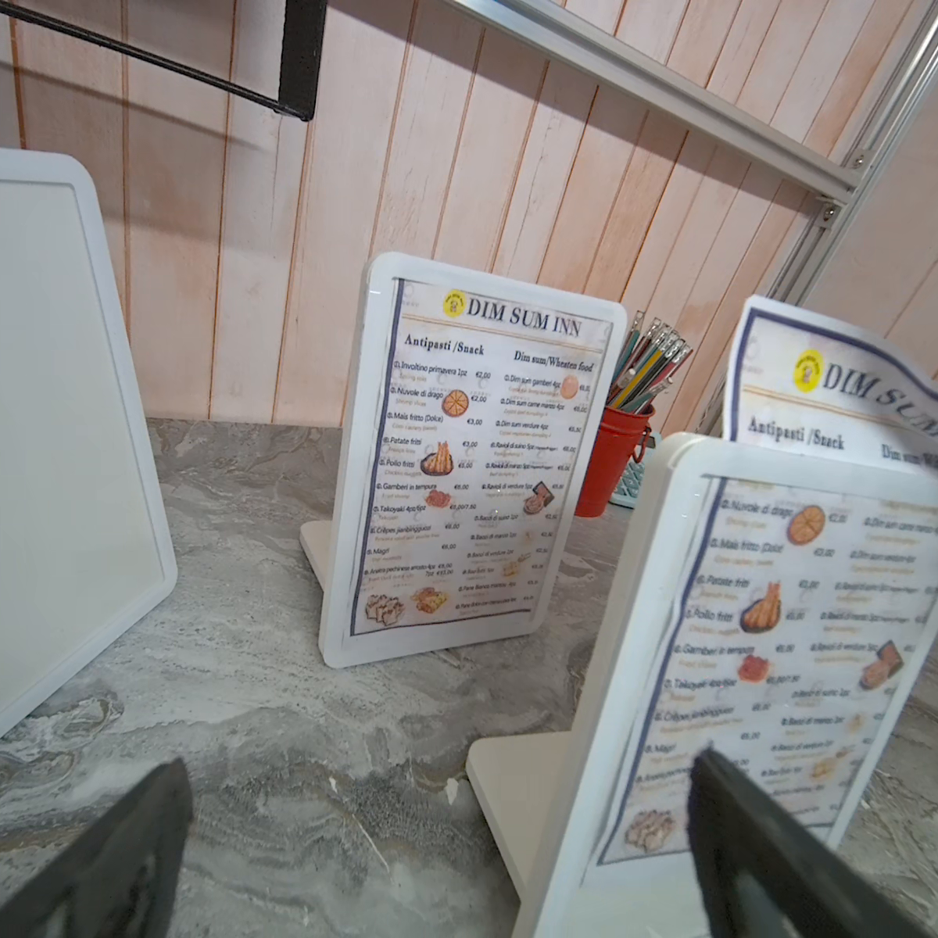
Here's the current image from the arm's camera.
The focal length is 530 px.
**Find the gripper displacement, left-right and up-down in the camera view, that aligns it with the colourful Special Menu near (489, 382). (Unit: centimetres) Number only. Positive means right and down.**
[+2.7, -0.7]

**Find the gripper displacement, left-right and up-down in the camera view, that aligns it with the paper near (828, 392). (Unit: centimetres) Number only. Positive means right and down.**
[+12.8, -3.4]

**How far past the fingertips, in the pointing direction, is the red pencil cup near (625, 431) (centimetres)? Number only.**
39.4

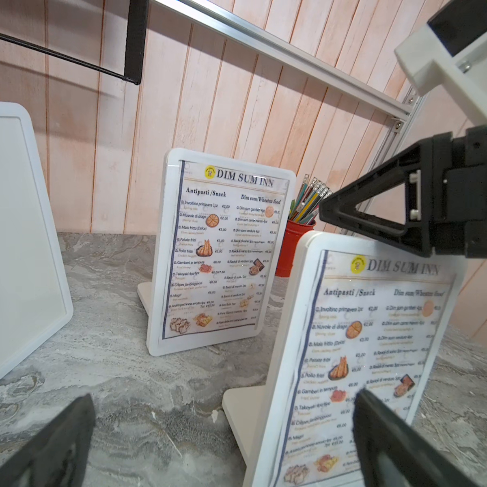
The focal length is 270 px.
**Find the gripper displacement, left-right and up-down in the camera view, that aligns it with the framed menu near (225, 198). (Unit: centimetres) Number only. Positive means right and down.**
[+0.3, -0.4]

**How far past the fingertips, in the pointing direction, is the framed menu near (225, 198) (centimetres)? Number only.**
21.4

